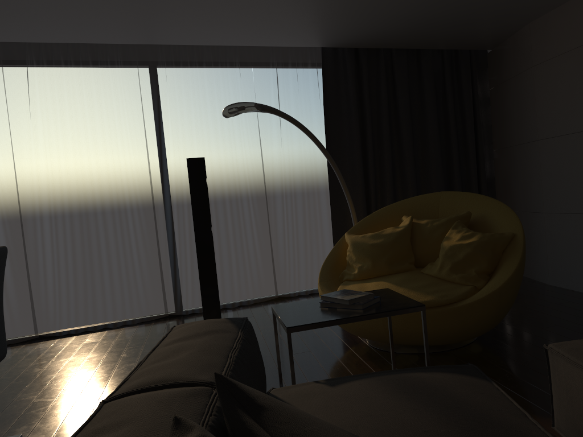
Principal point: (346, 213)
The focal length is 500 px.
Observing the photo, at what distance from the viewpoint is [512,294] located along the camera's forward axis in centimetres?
302

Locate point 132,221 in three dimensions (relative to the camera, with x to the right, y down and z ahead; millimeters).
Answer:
(-2009, 71, 4697)

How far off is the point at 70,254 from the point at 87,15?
2.13 meters

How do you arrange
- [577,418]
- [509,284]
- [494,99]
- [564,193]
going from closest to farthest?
[577,418] < [509,284] < [564,193] < [494,99]

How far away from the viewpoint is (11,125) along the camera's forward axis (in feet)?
14.4

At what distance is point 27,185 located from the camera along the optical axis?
4.43 metres

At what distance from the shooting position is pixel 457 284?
126 inches

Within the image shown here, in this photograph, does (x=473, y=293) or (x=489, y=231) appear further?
(x=489, y=231)

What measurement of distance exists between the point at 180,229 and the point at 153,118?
1.10m

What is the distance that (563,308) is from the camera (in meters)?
3.94

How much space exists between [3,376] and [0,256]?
169 cm

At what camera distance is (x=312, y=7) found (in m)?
3.84

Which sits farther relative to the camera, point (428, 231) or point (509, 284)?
point (428, 231)

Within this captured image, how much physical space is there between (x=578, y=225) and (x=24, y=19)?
4628 millimetres

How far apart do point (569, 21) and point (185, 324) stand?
13.2 feet

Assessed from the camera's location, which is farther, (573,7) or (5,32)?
(573,7)

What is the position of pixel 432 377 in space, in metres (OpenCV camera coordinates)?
(0.29, 0.55, 1.67)

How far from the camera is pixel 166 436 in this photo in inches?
35.1

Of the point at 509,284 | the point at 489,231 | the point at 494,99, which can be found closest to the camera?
the point at 509,284

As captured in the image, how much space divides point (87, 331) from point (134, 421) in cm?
427

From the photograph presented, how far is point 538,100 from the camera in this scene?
4.70 metres

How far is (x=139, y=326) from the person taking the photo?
15.3 feet

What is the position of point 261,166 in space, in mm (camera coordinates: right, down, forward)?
(-878, -487, 5180)
